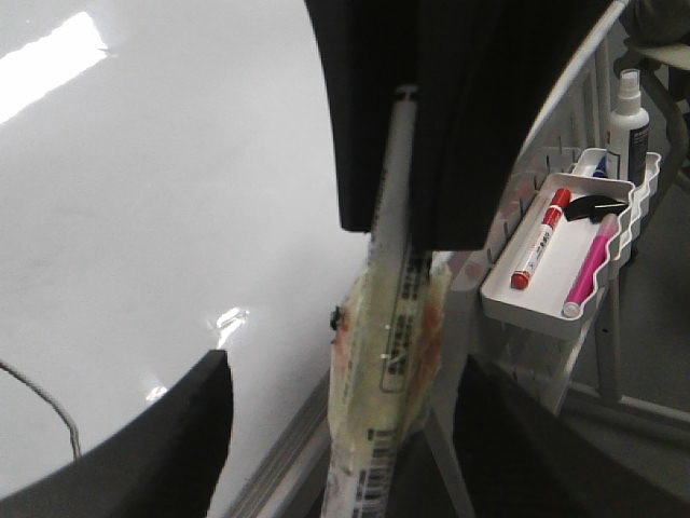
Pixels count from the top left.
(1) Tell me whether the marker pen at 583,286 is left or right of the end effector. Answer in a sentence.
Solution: That's right.
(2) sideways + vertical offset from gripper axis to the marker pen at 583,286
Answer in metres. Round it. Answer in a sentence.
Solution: The gripper should go 0.21 m right and 0.12 m down.
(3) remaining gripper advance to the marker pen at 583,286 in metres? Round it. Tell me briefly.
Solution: 0.31 m in the pointing direction.
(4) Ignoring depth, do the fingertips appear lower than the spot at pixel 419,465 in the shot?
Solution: No.
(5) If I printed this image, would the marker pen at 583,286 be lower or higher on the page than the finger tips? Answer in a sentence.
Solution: In the image, the marker pen at 583,286 appears higher than the finger tips.
